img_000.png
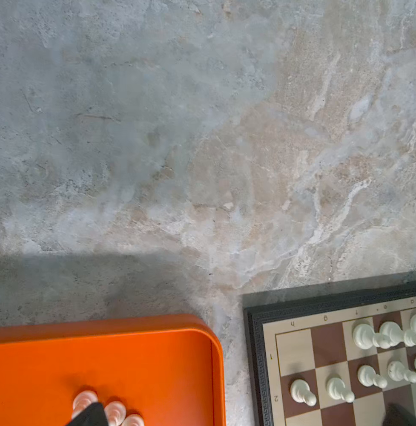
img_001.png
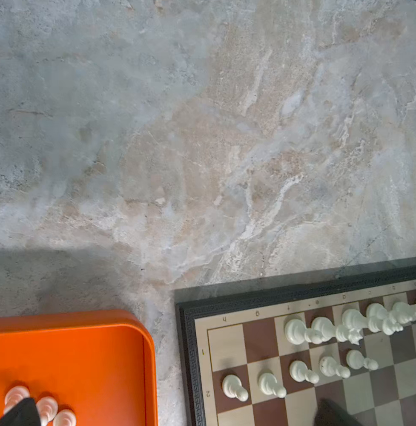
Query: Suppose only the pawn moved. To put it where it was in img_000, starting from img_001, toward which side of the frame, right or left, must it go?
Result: right
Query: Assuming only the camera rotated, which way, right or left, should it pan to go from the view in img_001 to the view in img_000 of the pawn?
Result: left
